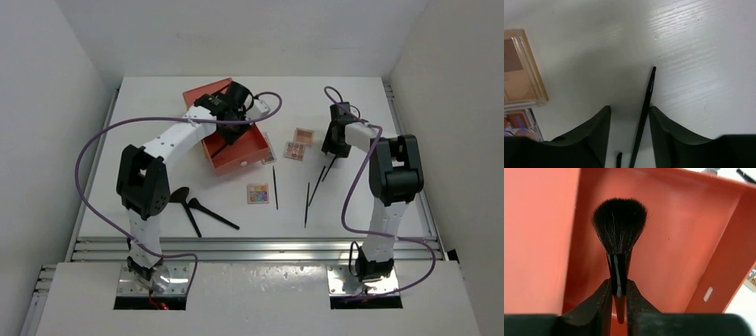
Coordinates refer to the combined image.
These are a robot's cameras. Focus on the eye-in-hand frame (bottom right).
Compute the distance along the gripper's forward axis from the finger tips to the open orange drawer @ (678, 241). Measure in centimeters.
5.1 cm

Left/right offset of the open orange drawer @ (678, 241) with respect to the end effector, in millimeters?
right by 58 mm

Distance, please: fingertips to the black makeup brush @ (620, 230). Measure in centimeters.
6.3 cm

